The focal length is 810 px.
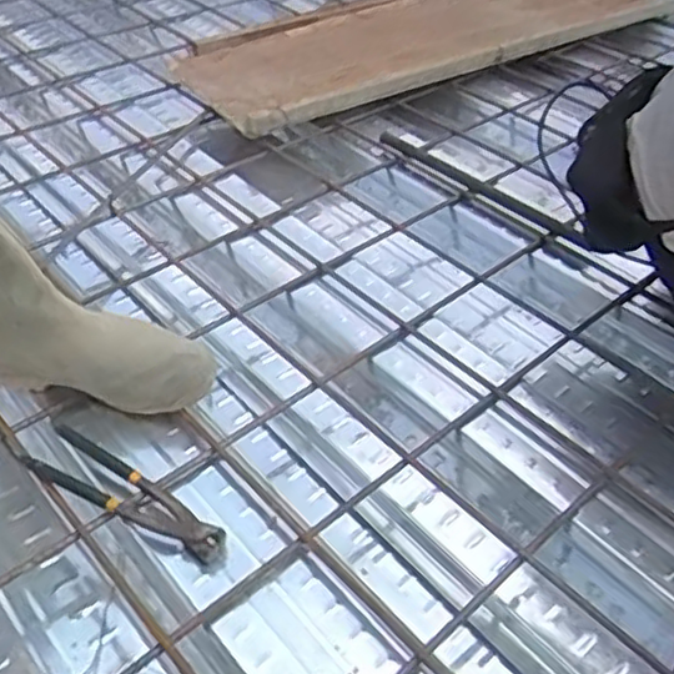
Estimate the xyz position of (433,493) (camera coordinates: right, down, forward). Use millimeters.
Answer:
(108, 173, 929)

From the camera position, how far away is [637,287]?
1.112 metres

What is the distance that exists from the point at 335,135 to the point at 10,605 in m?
0.957

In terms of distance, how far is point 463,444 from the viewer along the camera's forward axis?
93.2 cm

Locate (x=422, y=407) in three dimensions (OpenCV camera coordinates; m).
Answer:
(0.101, 0.081, 0.966)

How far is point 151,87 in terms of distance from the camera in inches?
64.00

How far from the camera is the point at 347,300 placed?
1.092 meters

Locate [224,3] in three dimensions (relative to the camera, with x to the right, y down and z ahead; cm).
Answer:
(-30.8, -90.7, 211.0)

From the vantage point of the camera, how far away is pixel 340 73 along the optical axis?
152.2 cm

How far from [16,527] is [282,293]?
1.428 feet

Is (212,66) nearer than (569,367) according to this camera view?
No

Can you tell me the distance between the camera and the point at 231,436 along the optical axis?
3.252 ft

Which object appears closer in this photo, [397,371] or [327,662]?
[327,662]

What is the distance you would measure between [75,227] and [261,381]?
1.518ft

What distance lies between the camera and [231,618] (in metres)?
0.751

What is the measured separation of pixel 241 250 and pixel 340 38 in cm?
73.5

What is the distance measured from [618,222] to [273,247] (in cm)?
48.3

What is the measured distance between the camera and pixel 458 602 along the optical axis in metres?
0.831

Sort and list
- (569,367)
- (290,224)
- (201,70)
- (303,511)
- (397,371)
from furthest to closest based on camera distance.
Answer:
(201,70), (290,224), (569,367), (397,371), (303,511)

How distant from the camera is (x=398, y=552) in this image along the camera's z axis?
34.24 inches

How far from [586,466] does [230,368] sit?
0.441 metres

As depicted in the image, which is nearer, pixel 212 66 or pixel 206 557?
pixel 206 557

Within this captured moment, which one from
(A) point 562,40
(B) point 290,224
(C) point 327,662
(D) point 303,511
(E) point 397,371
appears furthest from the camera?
(A) point 562,40
